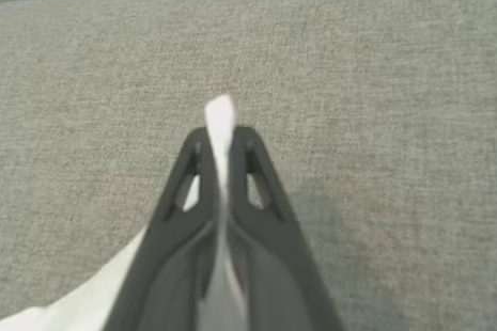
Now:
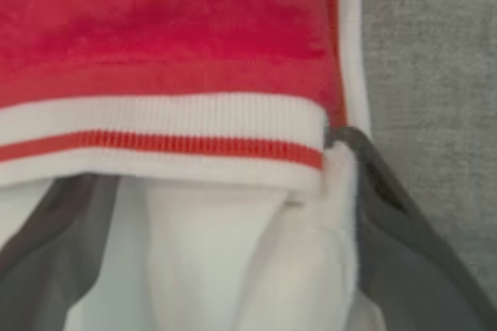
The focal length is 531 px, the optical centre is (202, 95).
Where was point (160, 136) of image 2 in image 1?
out of view
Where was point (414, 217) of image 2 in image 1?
on the gripper
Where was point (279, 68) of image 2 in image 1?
out of view
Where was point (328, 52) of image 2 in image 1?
out of view
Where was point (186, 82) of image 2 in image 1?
out of view
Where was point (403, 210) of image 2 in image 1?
on the gripper
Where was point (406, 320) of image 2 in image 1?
on the gripper
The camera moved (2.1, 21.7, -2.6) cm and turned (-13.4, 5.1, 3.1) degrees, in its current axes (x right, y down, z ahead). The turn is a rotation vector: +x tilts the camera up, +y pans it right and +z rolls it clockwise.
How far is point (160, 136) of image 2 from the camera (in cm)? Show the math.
In image 1: out of view, so can't triangulate
Estimated depth ≈ 9.2 cm
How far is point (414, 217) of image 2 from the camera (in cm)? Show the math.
In image 1: it moves with the camera, so can't triangulate
Estimated depth ≈ 8.0 cm
